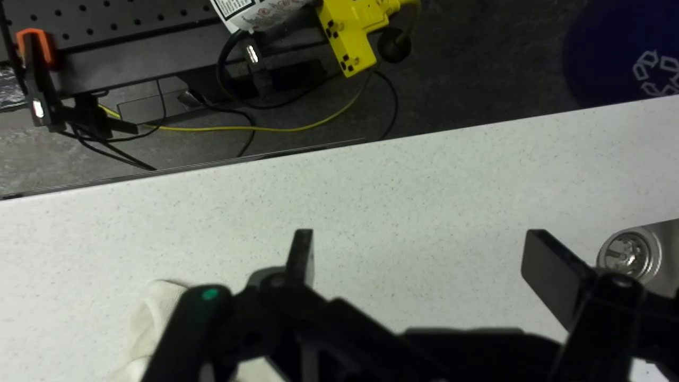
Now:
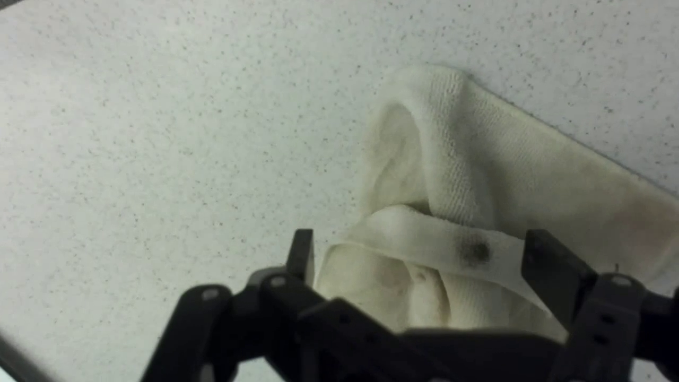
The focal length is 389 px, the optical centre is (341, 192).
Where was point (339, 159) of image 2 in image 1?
[115, 327]
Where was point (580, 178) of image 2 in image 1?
hidden
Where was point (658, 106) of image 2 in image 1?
hidden
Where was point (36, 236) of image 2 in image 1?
out of view
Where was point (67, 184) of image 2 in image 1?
out of view
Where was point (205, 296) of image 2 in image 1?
on the gripper
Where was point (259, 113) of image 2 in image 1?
[65, 298]
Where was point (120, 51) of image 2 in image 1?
out of view
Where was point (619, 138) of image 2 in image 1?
hidden
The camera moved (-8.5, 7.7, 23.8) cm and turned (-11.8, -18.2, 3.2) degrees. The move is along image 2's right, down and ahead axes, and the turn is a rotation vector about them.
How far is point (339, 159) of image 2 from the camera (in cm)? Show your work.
Same point in image 1: (115, 327)
Lens distortion: small
With the camera's turn undone = (115, 327) rotated by (11.8, 18.2, -3.2) degrees = (270, 239)
Parallax in y = 239 - 159 = 80 px
Pixels from centre = 239 - 192 = 47 px
Depth = (focal length · move down - pixels from centre · move ahead) / parallax = (389 · 7.7 - 47 · 23.8) / 80 = (2995.3 - 1118.6) / 80 = 1876.7 / 80 = 23.5 cm
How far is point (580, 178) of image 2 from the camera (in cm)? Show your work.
Same point in image 1: hidden, so can't triangulate
Estimated depth ≈ 21.7 cm
